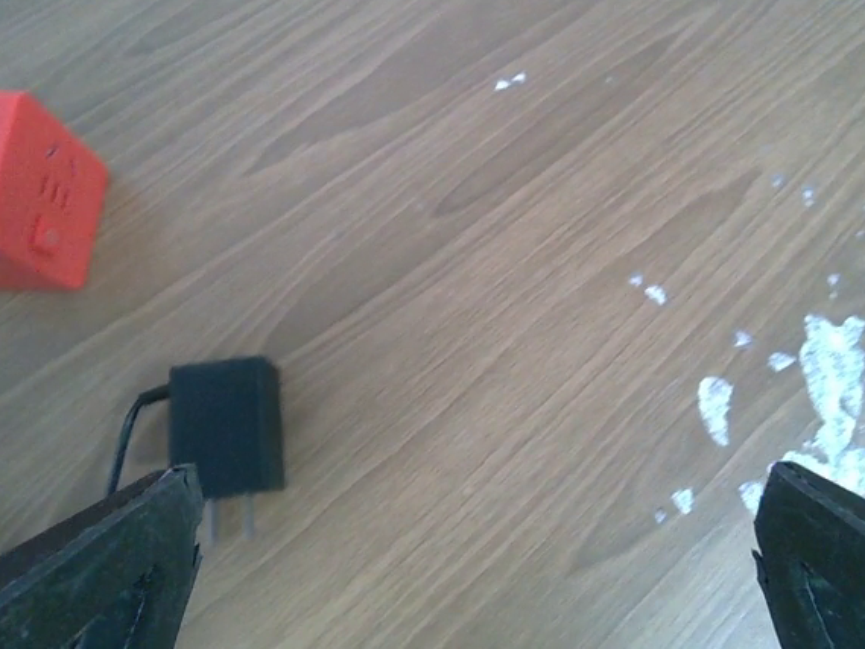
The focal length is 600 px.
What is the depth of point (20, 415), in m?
0.23
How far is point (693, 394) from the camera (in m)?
0.24
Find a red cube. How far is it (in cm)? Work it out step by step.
Position in the image: (44, 178)
Endpoints: (47, 113), (47, 289)
Apparent size = 289 - 113 = 176 px
Physical size ~ 6.9 cm
Depth = focal length * physical size / apparent size = 600 * 6.9 / 176 = 23.5 cm
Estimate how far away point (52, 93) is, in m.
0.28
